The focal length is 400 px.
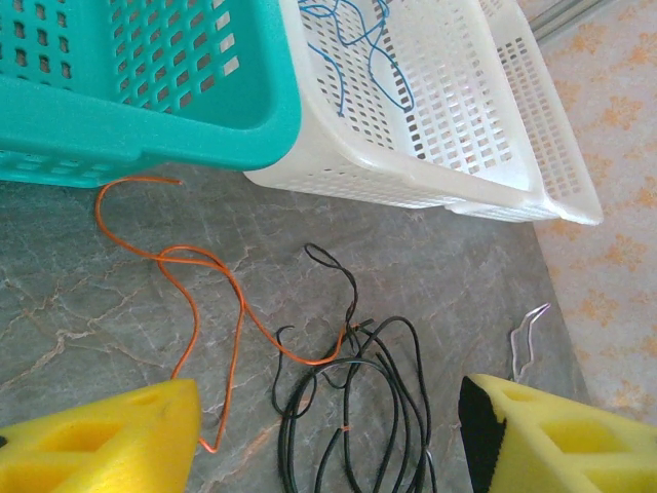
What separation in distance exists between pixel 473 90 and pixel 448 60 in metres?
0.043

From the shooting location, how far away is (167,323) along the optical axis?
19.6 centimetres

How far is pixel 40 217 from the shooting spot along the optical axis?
0.173 meters

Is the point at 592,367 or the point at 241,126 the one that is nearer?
the point at 241,126

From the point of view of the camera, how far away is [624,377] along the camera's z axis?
1.991 ft

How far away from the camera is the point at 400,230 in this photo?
0.369 meters

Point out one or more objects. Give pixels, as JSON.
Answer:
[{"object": "orange cable", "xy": [192, 260]}, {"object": "blue cable", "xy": [365, 35]}]

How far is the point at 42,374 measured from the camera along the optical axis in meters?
0.157

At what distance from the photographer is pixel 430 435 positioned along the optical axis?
11.74 inches

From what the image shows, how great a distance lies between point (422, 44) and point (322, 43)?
10.4 centimetres

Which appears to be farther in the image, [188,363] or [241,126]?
[188,363]

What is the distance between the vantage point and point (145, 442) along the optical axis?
68 mm

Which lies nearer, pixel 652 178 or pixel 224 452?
pixel 224 452

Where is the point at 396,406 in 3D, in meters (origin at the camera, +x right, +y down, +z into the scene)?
(0.052, 0.112, 0.284)

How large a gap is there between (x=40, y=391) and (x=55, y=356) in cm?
1.4

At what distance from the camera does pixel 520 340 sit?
1.556 feet

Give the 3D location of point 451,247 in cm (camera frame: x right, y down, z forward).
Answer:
(13.5, 0.0, 42.7)

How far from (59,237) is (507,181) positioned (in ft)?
1.040
